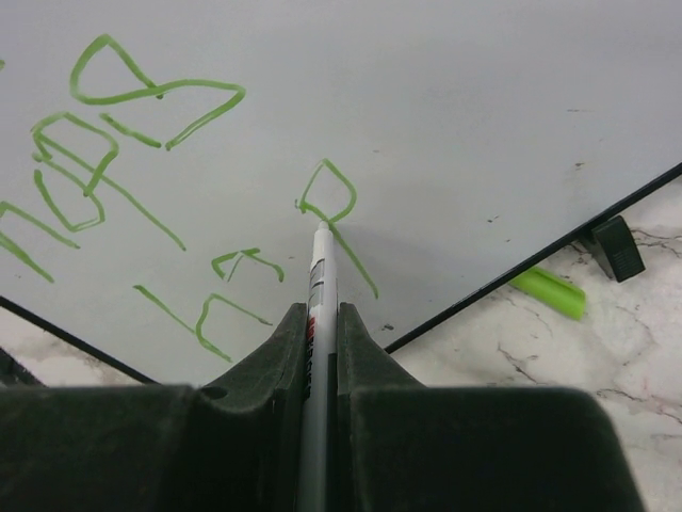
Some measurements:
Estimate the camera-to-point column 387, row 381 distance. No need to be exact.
~8 cm
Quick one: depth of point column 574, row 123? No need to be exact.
~17 cm
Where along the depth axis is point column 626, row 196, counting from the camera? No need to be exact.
~19 cm
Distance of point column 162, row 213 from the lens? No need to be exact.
~17 cm
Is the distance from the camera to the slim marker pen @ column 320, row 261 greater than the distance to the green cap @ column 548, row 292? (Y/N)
N
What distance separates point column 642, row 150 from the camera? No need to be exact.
~18 cm
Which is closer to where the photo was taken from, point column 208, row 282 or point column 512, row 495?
Point column 512, row 495
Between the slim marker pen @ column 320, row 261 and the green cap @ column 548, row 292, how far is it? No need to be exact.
~13 cm
